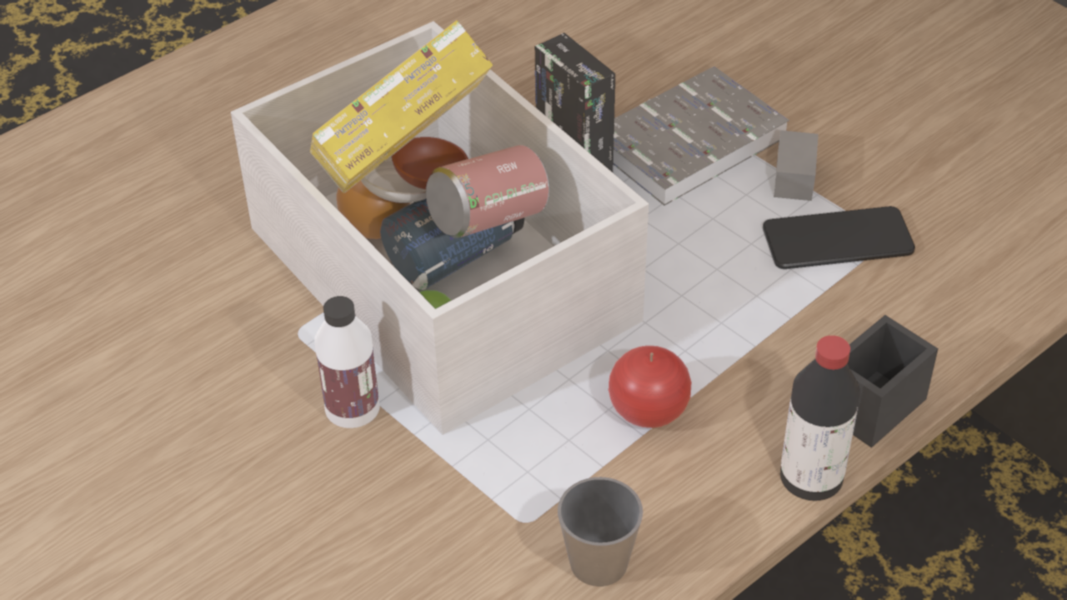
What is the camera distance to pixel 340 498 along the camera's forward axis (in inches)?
65.03

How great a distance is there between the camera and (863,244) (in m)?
1.88

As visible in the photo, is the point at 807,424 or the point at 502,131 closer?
the point at 807,424

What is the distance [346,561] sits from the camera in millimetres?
1600

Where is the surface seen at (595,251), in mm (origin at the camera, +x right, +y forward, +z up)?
(62, 1681, 48)

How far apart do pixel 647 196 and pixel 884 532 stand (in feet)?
2.89

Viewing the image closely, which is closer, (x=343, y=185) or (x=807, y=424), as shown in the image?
(x=807, y=424)

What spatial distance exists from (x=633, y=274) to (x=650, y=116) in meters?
0.32

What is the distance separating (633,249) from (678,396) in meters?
0.16

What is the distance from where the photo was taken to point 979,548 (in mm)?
2551

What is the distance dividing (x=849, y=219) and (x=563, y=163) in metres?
0.35

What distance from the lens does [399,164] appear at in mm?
1810

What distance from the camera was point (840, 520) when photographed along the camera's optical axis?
2591mm

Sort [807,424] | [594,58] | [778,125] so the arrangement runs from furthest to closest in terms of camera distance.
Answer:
[778,125] → [594,58] → [807,424]

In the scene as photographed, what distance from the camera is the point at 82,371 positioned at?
5.814 ft

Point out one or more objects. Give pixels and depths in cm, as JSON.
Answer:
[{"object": "bottle", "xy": [346, 365], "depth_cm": 164.6}]

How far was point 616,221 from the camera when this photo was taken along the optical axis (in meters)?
1.67

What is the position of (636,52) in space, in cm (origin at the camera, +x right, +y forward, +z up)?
(13.0, 213.4, 31.1)
